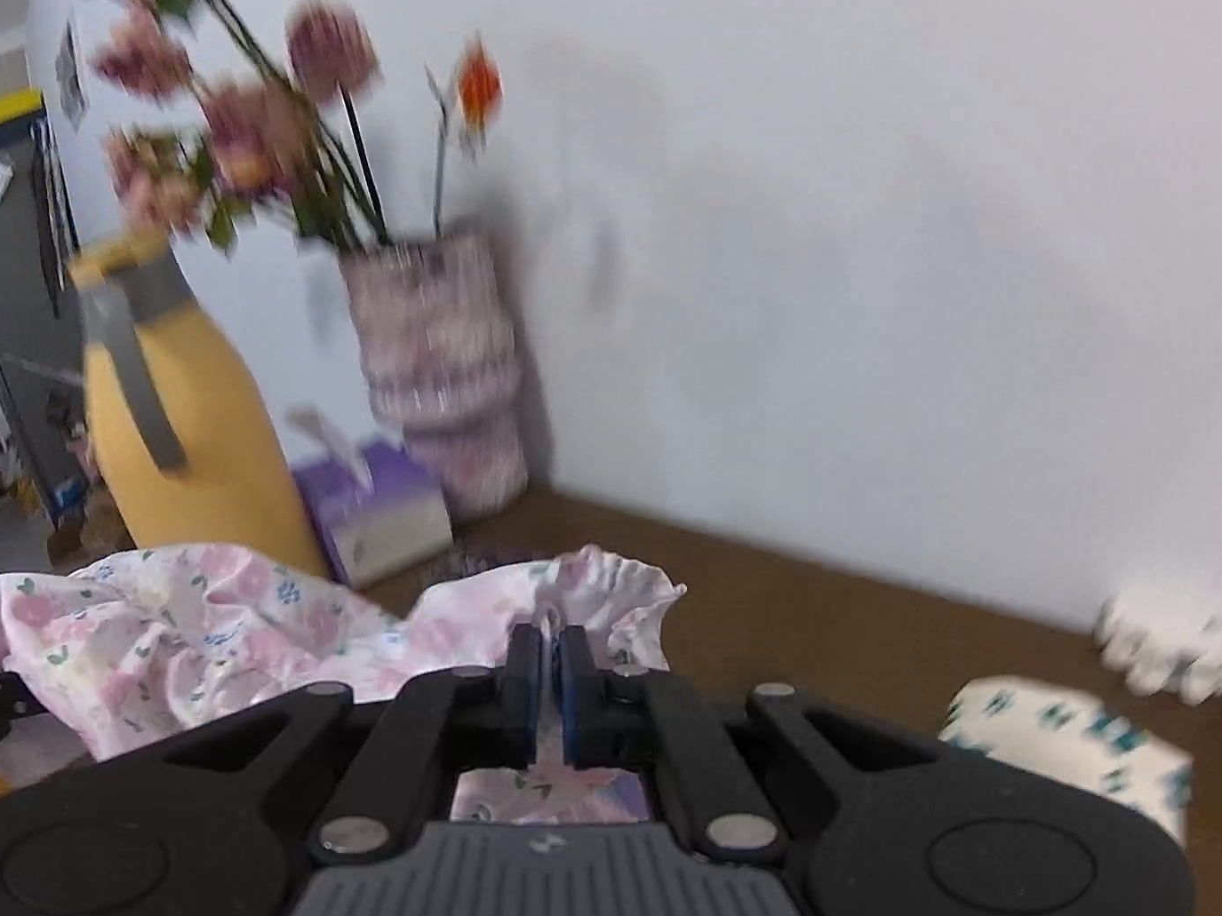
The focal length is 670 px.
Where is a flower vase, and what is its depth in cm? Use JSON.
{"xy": [441, 362], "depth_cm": 50.9}
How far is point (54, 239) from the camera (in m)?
2.062
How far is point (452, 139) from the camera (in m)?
0.522
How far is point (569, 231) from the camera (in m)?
0.491
